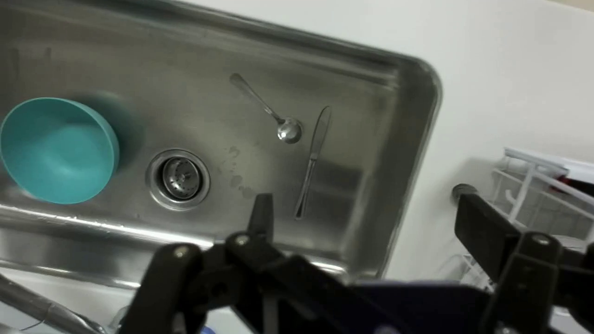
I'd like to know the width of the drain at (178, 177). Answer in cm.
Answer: ~11.5 centimeters.
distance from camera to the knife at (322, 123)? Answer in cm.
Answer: ~59.7 centimeters.
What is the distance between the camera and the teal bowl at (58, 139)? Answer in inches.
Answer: ~23.1 inches.
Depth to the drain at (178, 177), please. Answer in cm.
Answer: ~63.9 centimeters.
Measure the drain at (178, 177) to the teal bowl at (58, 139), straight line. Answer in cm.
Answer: ~20.6 centimeters.
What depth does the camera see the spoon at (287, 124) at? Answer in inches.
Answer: ~23.5 inches.
